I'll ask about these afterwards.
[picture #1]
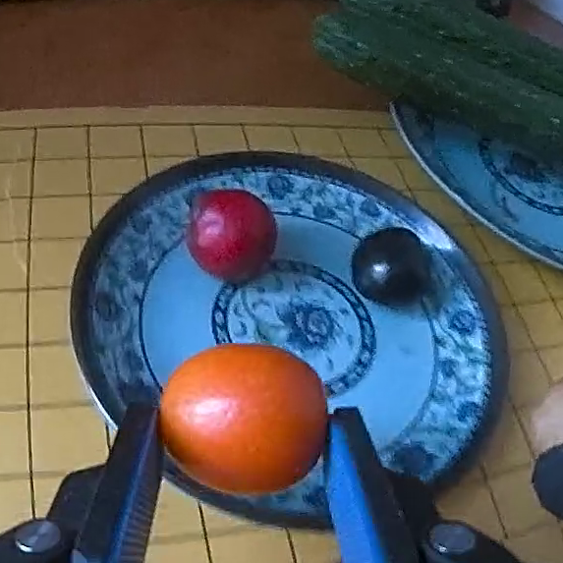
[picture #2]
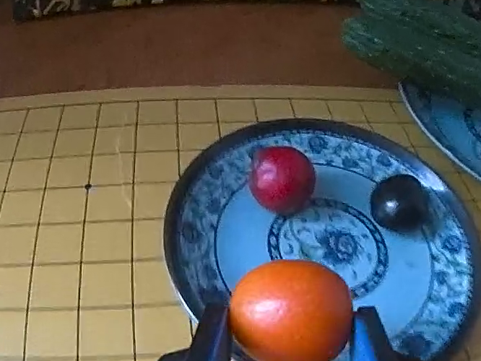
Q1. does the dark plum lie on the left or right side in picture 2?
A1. right

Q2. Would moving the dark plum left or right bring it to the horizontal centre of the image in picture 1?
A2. left

